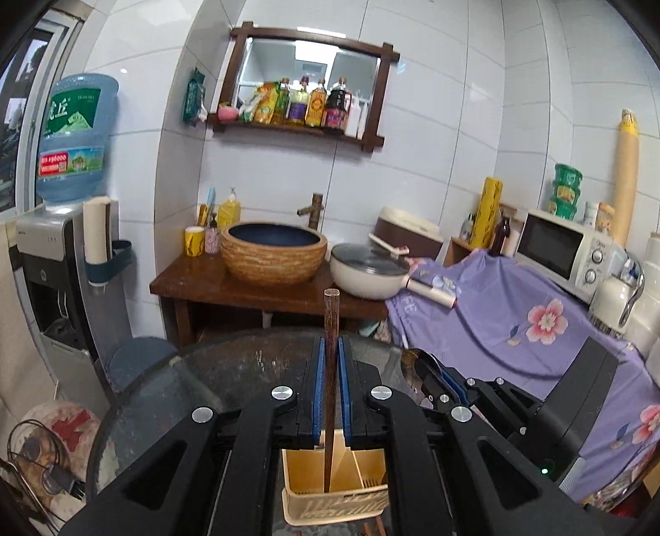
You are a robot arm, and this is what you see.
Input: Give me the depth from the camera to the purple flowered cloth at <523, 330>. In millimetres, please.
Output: I'd say 688 millimetres.
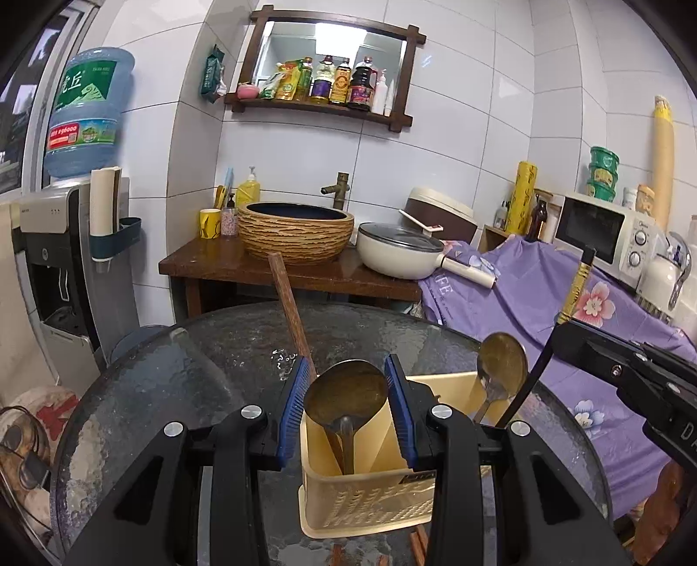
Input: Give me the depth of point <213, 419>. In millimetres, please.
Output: I'd say 266 millimetres.
